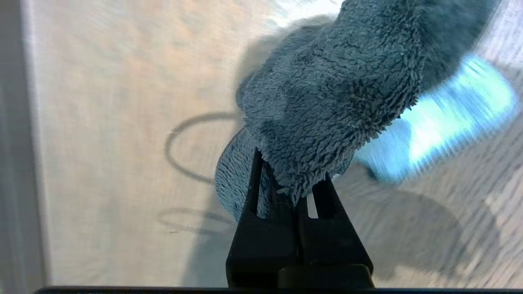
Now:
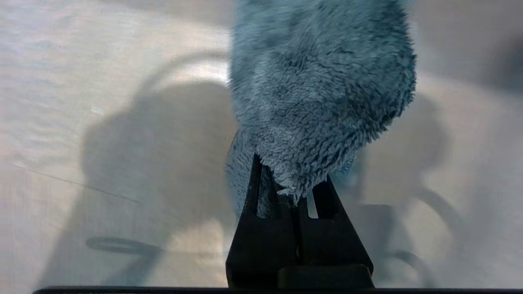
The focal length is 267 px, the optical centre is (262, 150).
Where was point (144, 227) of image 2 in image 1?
[378, 227]
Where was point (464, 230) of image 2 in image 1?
out of view
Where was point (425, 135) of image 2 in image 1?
out of view
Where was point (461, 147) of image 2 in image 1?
out of view
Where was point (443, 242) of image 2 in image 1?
out of view
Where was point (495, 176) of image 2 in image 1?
out of view
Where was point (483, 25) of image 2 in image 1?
out of view
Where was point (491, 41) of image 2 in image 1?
out of view
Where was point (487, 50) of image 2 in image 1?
out of view
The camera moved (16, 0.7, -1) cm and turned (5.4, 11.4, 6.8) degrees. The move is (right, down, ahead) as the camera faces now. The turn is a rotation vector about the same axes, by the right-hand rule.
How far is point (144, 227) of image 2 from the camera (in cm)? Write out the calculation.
Same point in image 1: (378, 227)
Lens distortion: small
Without the rotation = (378, 227) rotated by (-5.4, -11.4, -6.8) degrees = (331, 238)
Disparity in x = 331 − 144 = 187 px
Pixels from centre = 331 − 262 = 69 px
Depth = (focal length × move right − pixels from centre × move ahead) / disparity = (267 × 16 − 69 × (-1)) / 187 = (4272 − (-69)) / 187 = 4341 / 187 = 23.2 cm
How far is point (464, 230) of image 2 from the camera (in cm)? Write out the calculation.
Same point in image 1: out of view, so can't triangulate
Depth by eye ≈ 18.2 cm
